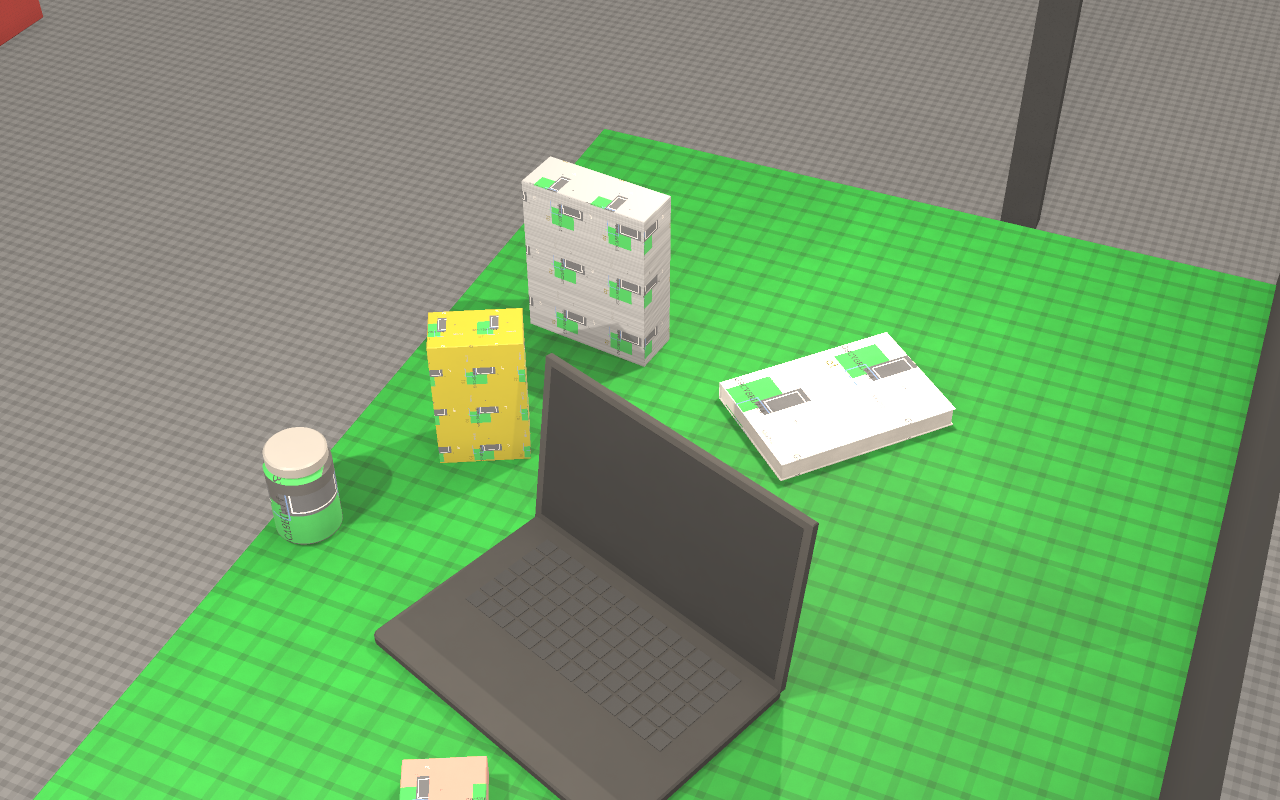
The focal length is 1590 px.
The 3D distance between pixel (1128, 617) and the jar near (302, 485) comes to 2.7 feet.
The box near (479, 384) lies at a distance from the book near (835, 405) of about 1.3 feet.
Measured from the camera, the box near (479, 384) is 5.4 feet away.
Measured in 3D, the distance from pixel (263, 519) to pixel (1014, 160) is 5.6 feet.
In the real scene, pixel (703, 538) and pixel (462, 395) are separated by 1.1 feet, point to point.
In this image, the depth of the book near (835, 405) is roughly 5.8 feet.
